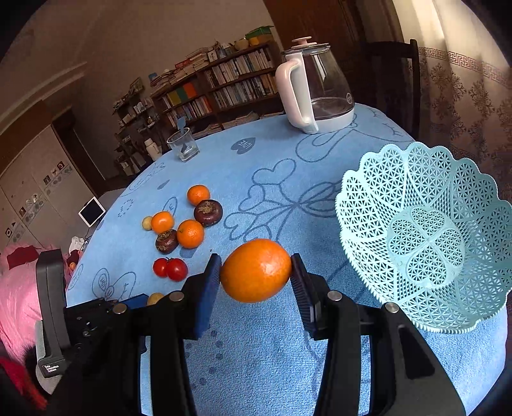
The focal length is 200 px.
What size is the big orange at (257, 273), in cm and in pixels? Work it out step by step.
Actual span ≈ 3.5 cm
Opposite edges: (234, 250), (277, 293)
Apparent span = √((277 - 234)² + (293 - 250)²) = 61 px
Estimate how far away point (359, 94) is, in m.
1.454
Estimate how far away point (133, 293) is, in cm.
23.6
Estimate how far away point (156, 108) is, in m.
2.112
